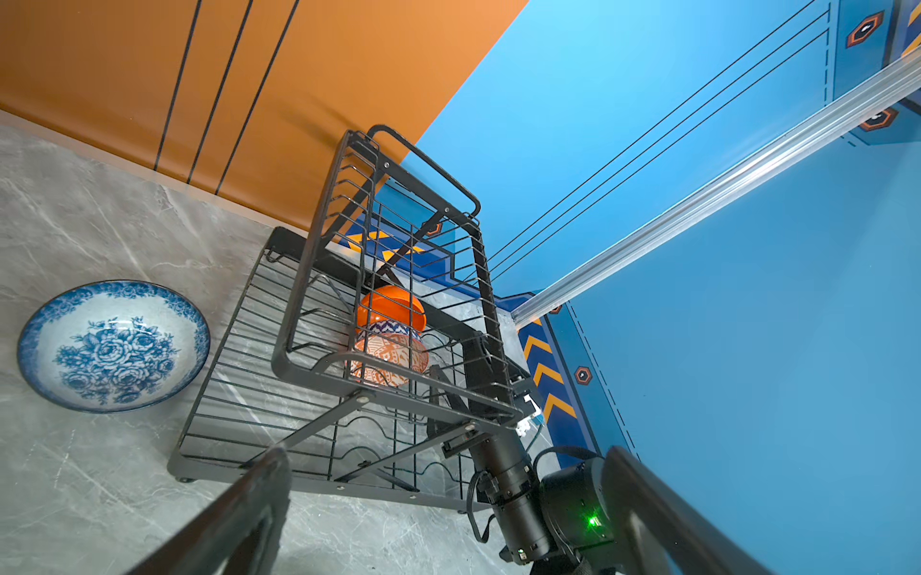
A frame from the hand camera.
**Question:** In the wrist camera image, does the floral bowl at (116, 342) need to be moved right or left to be at the orange bowl at (391, 302)? Format: JSON
**Answer:** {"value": "right"}

**Question:** Is the floral bowl at (116, 342) supposed to come closer to the camera or go farther from the camera to get to the orange bowl at (391, 302)? Format: JSON
**Answer:** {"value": "farther"}

